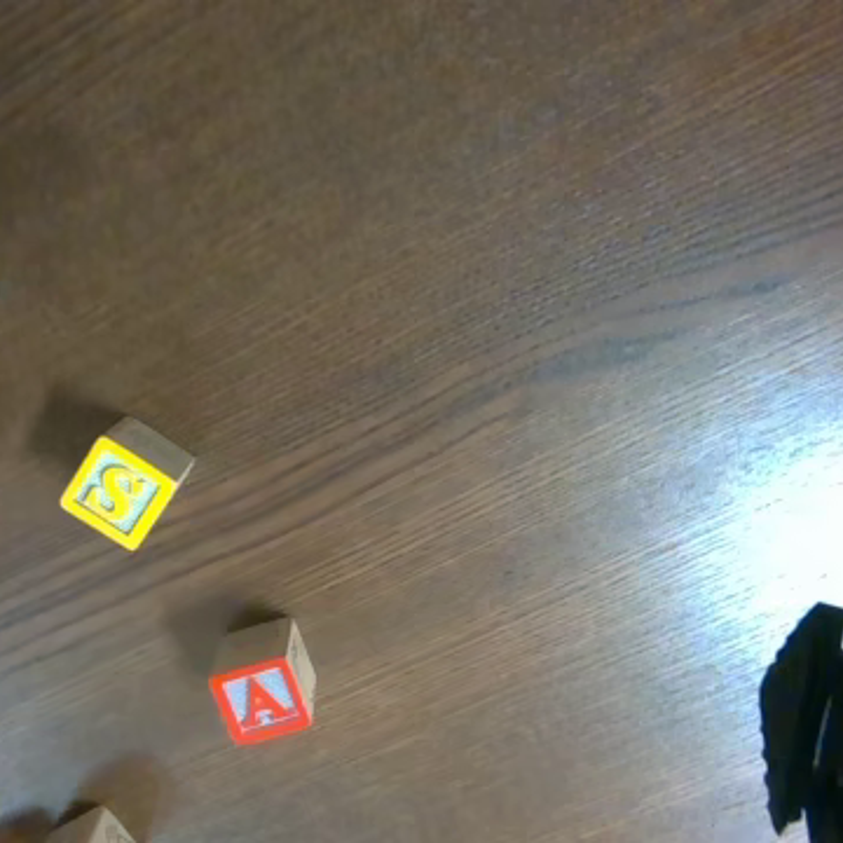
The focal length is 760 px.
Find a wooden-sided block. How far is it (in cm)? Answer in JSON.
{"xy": [134, 469], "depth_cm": 25.4}
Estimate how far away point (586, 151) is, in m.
0.26
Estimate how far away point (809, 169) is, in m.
0.26
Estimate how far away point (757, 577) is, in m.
0.29
